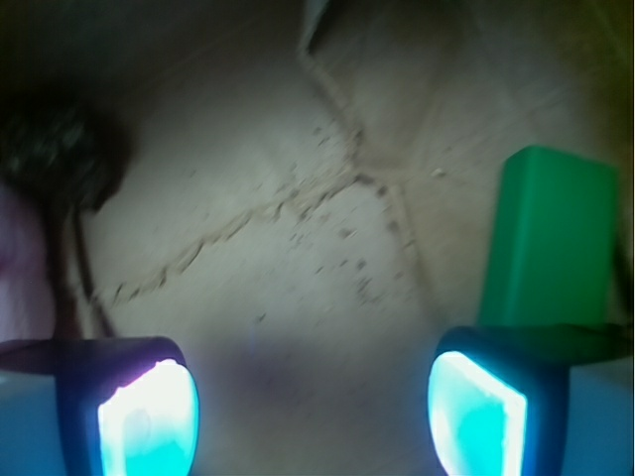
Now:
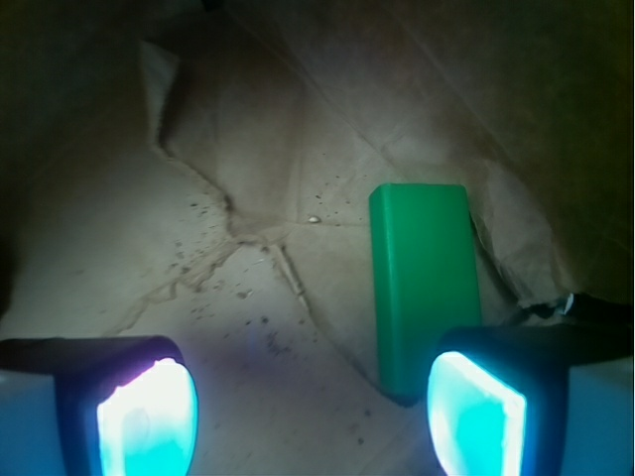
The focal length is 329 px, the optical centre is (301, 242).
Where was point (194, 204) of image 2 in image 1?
[320, 129]
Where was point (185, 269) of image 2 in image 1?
[295, 192]
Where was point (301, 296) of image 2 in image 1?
[409, 246]
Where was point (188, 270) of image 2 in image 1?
[297, 193]
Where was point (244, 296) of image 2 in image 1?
[347, 233]
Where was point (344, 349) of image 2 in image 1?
[440, 314]
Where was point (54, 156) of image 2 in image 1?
[189, 54]
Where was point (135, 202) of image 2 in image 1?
[259, 116]
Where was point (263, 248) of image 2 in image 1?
[381, 188]
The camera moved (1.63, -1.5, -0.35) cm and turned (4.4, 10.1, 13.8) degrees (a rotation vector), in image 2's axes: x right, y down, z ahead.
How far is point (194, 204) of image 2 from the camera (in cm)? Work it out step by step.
In image 1: (320, 129)
Lens distortion: small
Without the rotation = (320, 129) rotated by (-4.4, -10.1, -13.8) degrees = (238, 161)
Shift in x = 238 - 194 = 44 px
Pixels from centre = 238 - 301 = -63 px
Depth = (focal length · move right - pixels from centre · move ahead) / shift = (329 · 1.63 - (-63) · (-0.35)) / 44 = (536.27 - 22.05) / 44 = 514.22 / 44 = 11.7 cm
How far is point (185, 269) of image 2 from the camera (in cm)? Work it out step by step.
In image 1: (295, 192)
Lens distortion: small
Without the rotation = (295, 192) rotated by (-4.4, -10.1, -13.8) degrees = (228, 227)
Shift in x = 228 - 185 = 43 px
Pixels from centre = 228 - 301 = -73 px
Depth = (focal length · move right - pixels from centre · move ahead) / shift = (329 · 1.63 - (-73) · (-0.35)) / 43 = (536.27 - 25.55) / 43 = 510.72 / 43 = 11.9 cm
